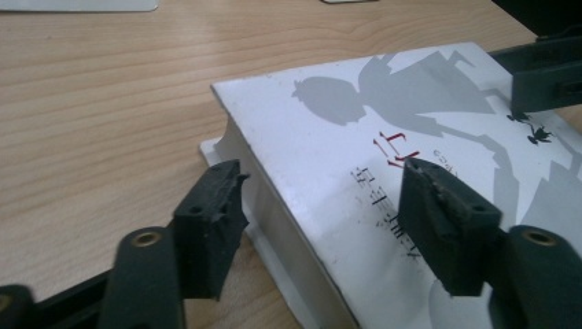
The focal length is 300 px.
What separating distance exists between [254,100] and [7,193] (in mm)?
97

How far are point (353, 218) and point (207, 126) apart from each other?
95mm

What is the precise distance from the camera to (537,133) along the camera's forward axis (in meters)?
0.179

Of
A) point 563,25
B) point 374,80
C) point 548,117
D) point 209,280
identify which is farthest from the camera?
point 563,25

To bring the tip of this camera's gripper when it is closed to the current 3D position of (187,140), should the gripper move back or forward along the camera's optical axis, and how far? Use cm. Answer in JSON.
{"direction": "forward", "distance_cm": 3.1}

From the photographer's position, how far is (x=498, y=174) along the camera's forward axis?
0.139 meters

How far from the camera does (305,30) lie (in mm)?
234

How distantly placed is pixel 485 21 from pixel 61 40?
46.1 cm

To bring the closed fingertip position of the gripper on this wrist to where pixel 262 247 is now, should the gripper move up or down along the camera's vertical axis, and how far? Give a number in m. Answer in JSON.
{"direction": "down", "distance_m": 0.026}

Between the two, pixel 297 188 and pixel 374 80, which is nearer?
pixel 297 188

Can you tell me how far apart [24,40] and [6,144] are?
0.064 metres

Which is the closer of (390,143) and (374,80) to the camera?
(390,143)

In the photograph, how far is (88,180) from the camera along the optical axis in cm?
12.0

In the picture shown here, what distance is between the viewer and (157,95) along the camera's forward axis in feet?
0.506

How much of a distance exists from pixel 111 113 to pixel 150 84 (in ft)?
0.088

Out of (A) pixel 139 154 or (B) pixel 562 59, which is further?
(B) pixel 562 59

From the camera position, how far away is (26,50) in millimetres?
144

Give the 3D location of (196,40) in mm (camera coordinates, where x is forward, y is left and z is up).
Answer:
(187, 60, 79)

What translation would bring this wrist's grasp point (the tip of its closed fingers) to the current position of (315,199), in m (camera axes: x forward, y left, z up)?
(-0.024, 0.002, -0.003)

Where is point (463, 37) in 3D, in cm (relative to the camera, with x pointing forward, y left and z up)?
(33.7, -19.6, 14.5)

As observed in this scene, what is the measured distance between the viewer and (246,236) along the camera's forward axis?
4.57 inches

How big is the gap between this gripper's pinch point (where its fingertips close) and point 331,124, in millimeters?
23

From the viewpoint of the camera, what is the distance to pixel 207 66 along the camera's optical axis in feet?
0.584

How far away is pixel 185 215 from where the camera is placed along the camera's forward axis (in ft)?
0.218

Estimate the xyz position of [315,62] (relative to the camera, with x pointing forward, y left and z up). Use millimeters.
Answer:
(216, -17, 74)

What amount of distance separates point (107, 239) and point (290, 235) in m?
0.070

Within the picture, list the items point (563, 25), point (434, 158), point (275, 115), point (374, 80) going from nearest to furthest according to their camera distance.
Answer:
point (275, 115), point (434, 158), point (374, 80), point (563, 25)
